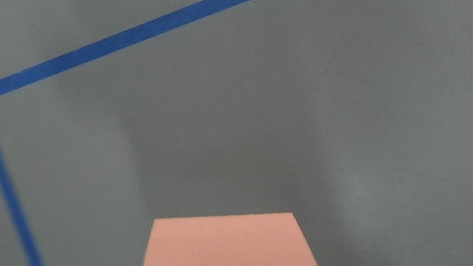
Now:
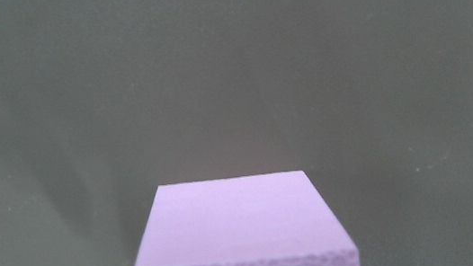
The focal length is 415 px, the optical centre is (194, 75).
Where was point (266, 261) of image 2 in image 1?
out of view
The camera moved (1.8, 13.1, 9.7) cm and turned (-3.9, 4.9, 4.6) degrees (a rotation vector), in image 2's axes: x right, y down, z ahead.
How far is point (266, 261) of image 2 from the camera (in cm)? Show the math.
Same point in image 1: out of view, so can't triangulate
Depth ≈ 11.9 cm
